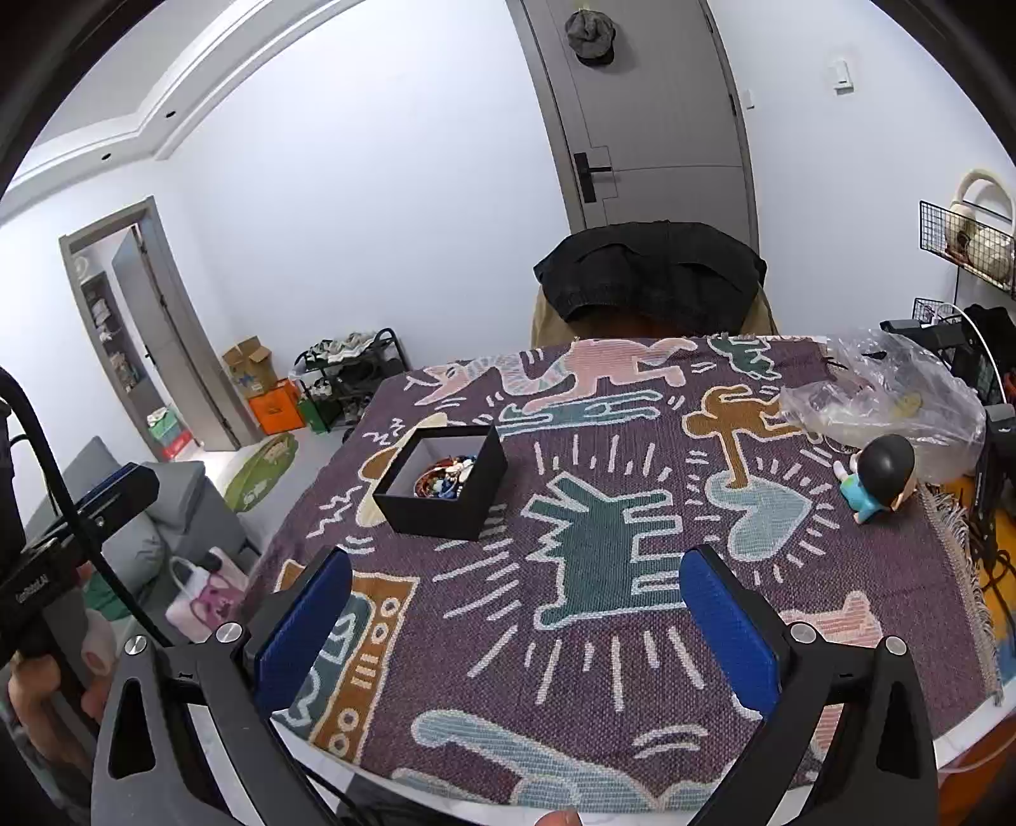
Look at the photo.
camera-to-patterned blanket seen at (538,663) distance: 26.1 cm
the box seen at (460,517) span across: 12.5 cm
the box seen at (460,517) distance to camera: 36.0 cm
